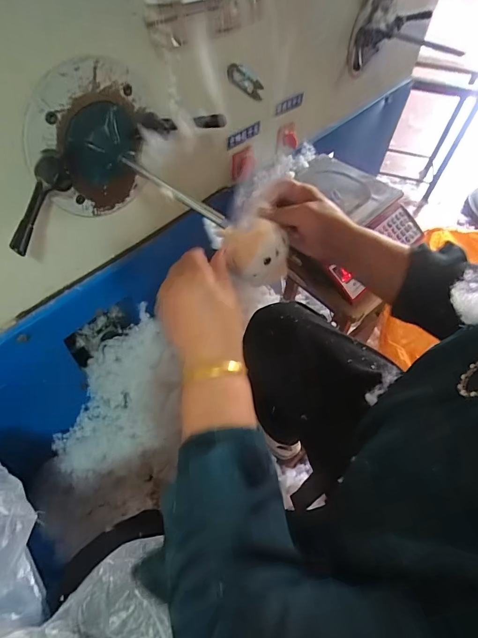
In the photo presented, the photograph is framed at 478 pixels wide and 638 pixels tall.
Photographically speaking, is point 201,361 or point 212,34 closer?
point 201,361

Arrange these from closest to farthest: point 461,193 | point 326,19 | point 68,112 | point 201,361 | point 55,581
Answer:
point 201,361
point 68,112
point 55,581
point 326,19
point 461,193

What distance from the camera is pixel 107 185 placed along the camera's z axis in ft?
1.682

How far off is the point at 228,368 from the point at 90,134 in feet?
1.138

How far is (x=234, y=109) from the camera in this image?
2.111 feet

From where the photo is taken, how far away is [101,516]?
0.761 meters

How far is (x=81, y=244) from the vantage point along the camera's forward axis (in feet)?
1.848

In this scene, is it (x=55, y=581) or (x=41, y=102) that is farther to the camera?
(x=55, y=581)

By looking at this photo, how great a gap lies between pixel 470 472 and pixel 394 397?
0.123m

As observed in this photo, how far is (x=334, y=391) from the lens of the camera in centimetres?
51.1

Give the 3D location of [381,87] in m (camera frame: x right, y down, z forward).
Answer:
(0.420, -0.680, 1.060)

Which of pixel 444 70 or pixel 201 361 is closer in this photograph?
pixel 201 361

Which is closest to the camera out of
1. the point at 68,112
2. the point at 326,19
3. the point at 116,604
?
the point at 116,604

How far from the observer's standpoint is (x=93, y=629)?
0.356 metres

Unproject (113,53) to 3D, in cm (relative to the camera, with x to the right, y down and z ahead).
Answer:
(-13.6, -28.7, 39.0)

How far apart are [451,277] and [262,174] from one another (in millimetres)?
506

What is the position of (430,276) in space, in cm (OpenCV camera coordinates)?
(21.9, -4.9, 41.1)

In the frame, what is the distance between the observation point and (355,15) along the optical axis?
2.594 feet

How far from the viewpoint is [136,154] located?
0.496 meters

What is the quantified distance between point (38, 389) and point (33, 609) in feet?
1.110

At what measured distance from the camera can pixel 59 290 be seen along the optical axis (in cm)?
57.0

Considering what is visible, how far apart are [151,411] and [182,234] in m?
0.370

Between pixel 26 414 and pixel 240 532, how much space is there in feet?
1.855
